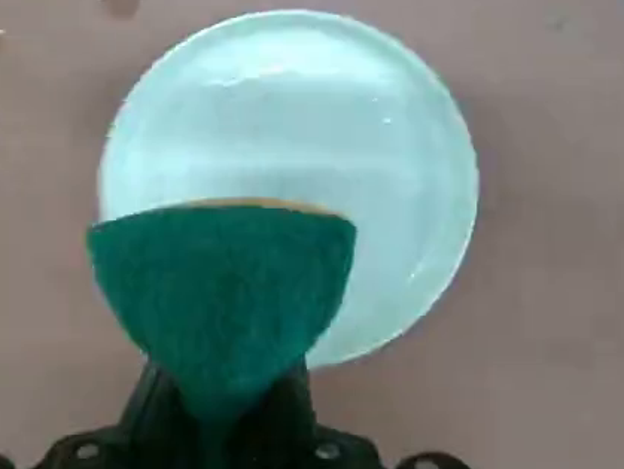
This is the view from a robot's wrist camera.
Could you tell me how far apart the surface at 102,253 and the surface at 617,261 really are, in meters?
Around 0.280 meters.

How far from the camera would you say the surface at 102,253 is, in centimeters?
Its depth is about 13.1 centimeters.

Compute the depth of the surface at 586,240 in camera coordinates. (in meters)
About 0.312 meters from the camera.

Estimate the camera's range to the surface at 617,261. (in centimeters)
I'd say 31.7 centimeters.

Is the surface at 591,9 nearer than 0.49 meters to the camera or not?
Yes

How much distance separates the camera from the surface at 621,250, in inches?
Maybe 12.4 inches.

